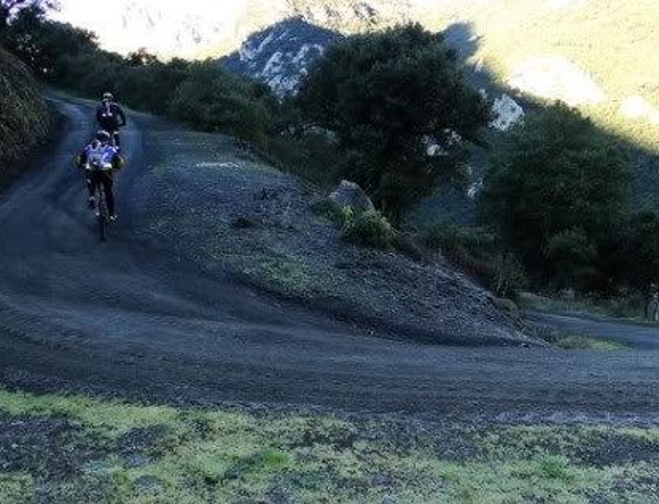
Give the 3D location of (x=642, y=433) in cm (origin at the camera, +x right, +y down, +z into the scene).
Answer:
(247, 143, 436)

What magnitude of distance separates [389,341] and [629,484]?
4.24 metres

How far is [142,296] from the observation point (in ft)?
27.2

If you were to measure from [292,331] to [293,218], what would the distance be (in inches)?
221

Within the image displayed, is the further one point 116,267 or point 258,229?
point 258,229

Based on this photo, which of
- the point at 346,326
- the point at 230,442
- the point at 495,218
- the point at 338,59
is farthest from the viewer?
the point at 495,218

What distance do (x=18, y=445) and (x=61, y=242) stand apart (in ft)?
25.6

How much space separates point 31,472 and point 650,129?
88170 millimetres

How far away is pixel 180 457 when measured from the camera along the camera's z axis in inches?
146

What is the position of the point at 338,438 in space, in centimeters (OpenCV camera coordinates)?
(7, 132, 406)

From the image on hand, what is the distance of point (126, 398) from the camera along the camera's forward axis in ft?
15.2

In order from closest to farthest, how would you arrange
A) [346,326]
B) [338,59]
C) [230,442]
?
[230,442]
[346,326]
[338,59]

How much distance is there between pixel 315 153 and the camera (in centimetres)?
3313

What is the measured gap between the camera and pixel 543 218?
40.5m

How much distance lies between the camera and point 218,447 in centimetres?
384

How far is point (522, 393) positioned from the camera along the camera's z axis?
5227mm

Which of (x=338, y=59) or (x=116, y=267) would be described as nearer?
(x=116, y=267)

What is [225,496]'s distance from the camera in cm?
328

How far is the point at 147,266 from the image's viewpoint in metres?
9.81

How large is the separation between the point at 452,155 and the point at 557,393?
73.9ft

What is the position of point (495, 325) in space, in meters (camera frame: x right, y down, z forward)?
(2.89, 1.26, 9.63)

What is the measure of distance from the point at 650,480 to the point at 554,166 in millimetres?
39655

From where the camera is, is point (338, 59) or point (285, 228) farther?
point (338, 59)
